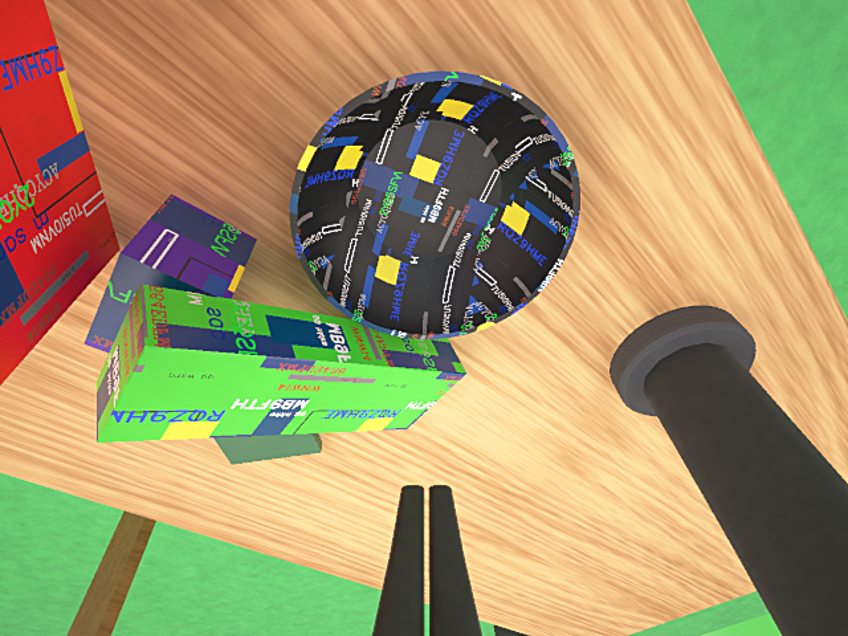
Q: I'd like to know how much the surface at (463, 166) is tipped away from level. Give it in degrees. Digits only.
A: 0
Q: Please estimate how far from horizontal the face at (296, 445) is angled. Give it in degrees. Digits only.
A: 0
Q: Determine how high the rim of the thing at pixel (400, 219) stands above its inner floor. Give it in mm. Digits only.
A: 38
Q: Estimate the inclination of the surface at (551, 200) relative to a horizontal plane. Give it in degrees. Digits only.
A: 61
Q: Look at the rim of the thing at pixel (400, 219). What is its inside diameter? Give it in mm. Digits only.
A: 120
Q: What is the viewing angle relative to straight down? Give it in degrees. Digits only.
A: 39
